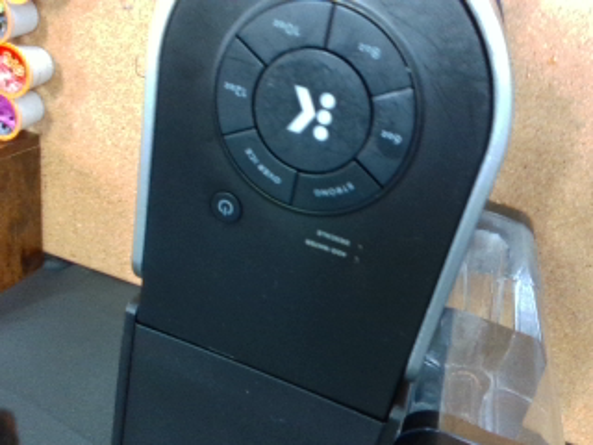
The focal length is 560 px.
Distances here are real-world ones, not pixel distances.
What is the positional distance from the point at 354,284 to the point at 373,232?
0.022 metres

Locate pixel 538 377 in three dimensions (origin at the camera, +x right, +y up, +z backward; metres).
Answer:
(0.118, -0.079, -0.289)

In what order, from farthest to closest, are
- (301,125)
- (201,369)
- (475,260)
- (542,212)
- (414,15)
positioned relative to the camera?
(542,212) → (475,260) → (201,369) → (301,125) → (414,15)

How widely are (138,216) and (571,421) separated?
492 mm

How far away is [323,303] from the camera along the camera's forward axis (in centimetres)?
20.6

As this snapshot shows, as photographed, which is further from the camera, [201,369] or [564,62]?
[564,62]

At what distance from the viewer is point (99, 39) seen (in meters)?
0.539

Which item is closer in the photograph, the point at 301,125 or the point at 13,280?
the point at 301,125

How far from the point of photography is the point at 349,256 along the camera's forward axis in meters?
0.195

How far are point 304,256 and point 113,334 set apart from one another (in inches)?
16.21

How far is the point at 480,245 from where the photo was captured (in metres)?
0.441

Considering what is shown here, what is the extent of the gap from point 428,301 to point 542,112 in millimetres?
312

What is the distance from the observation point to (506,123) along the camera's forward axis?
0.165 m

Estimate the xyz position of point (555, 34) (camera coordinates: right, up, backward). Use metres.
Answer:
(0.185, 0.139, -0.424)

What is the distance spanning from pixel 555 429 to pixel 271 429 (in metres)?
0.128

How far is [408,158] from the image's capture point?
176mm

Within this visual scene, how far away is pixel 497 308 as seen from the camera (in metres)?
0.363

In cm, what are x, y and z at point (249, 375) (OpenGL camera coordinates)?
(-2.3, -6.2, -22.9)

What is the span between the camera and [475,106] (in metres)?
0.165

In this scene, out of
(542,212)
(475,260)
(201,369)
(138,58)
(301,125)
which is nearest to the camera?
(301,125)

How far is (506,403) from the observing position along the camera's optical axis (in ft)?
0.864

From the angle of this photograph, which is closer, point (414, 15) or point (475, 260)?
point (414, 15)

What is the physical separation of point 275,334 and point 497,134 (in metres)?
0.110
